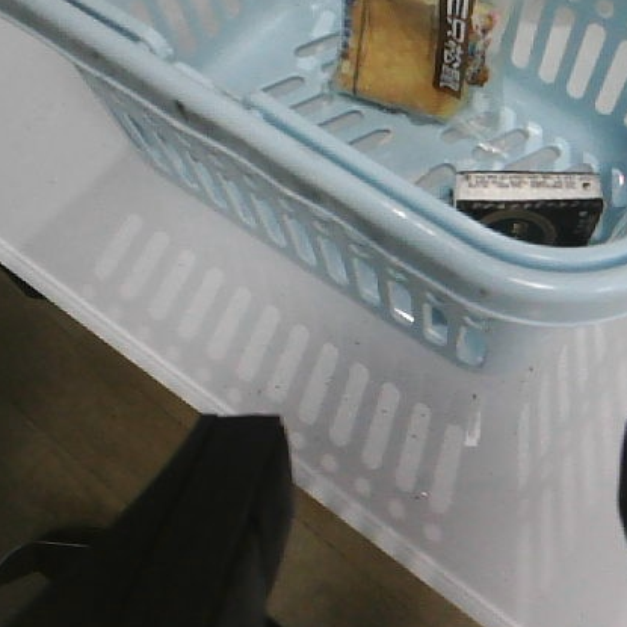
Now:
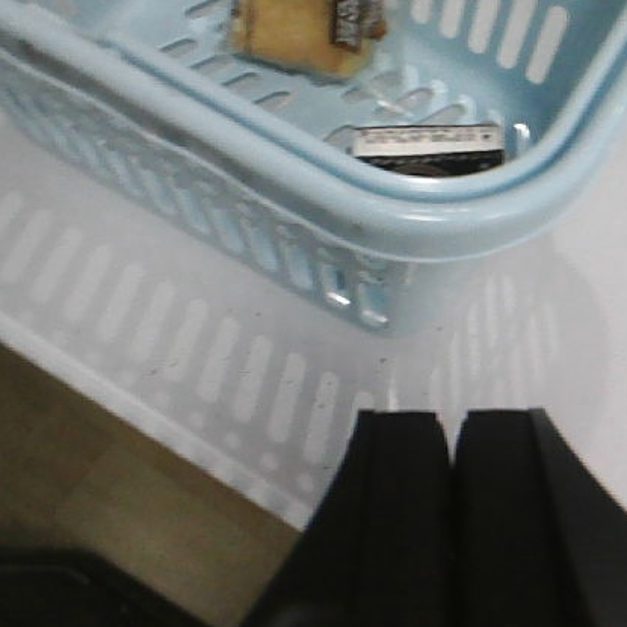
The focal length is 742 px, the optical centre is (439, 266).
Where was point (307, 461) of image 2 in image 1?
[398, 488]
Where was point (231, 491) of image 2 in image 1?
[327, 512]
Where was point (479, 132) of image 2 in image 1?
[579, 180]
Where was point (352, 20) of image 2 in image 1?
[456, 67]
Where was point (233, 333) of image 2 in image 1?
[331, 360]
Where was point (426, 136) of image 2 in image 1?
[527, 182]
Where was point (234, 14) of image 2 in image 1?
[344, 57]
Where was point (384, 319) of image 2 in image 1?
[480, 359]
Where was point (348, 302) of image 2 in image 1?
[446, 340]
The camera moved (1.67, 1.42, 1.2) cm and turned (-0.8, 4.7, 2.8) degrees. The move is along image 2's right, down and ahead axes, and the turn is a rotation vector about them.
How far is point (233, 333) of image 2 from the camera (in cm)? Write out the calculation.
Match in image 1: (331, 360)
Lens distortion: small
With the camera's turn undone = (331, 360) rotated by (0.8, -4.7, -2.8) degrees = (273, 358)
Disparity in x = 273 − 233 = 40 px
Pixels from centre = 273 − 439 = -166 px
Depth = (focal length × move right − pixels from centre × move ahead) / disparity = (742 × 1.67 − (-166) × 1.2) / 40 = (1239.14 − (-199.2)) / 40 = 1438.34 / 40 = 36.0 cm
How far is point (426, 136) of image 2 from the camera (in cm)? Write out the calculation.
Match in image 1: (527, 182)
Lens distortion: small
With the camera's turn undone = (527, 182) rotated by (0.8, -4.7, -2.8) degrees = (461, 169)
Disparity in x = 461 − 426 = 35 px
Pixels from centre = 461 − 439 = 22 px
Depth = (focal length × move right − pixels from centre × move ahead) / disparity = (742 × 1.67 − 22 × 1.2) / 35 = (1239.14 − 26.4) / 35 = 1212.74 / 35 = 34.6 cm
